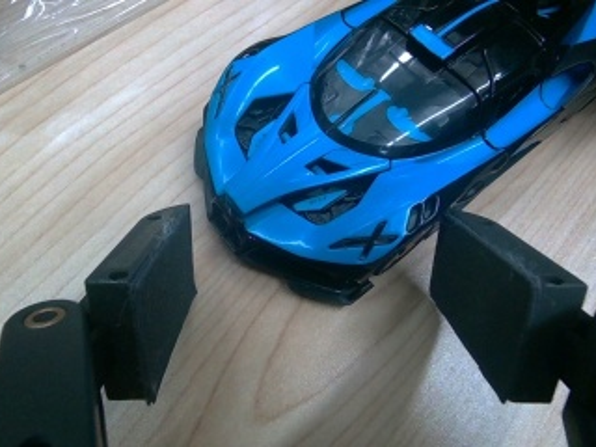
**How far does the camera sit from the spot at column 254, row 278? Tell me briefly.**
Maybe 10.8 centimetres.

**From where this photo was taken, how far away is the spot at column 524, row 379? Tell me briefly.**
Depth: 6.9 centimetres.

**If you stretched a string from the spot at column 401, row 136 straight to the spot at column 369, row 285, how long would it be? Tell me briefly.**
About 3.8 centimetres, straight-line.

